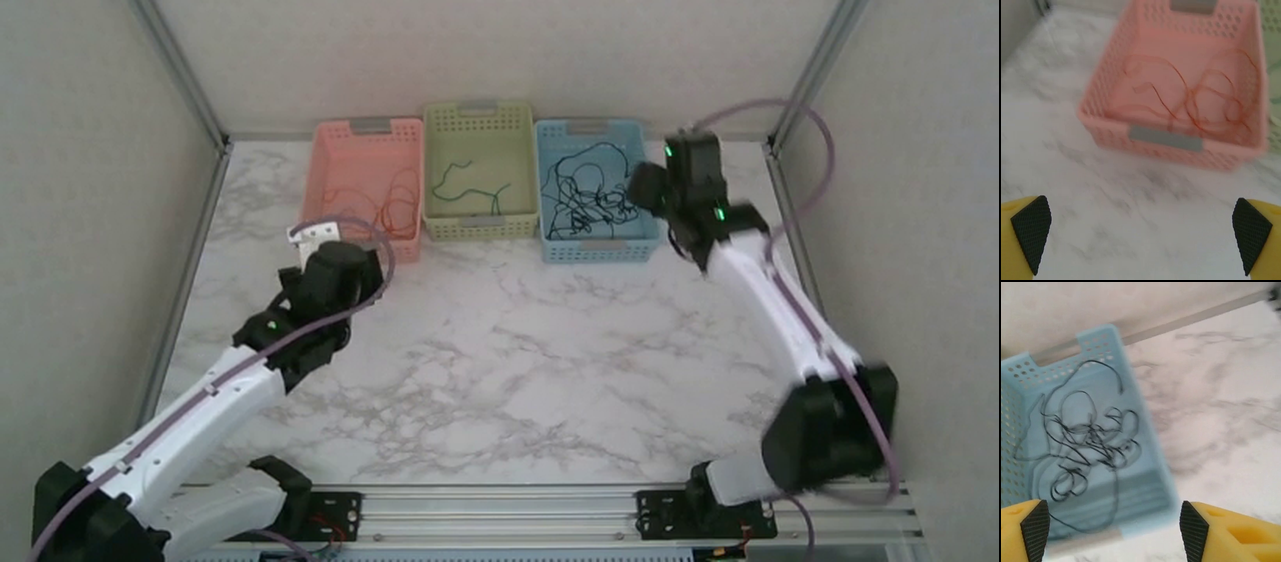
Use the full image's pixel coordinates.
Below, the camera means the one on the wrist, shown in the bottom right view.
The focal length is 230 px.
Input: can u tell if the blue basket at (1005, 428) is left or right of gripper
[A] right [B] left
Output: B
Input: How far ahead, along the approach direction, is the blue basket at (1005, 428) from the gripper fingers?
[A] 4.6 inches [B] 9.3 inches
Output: B
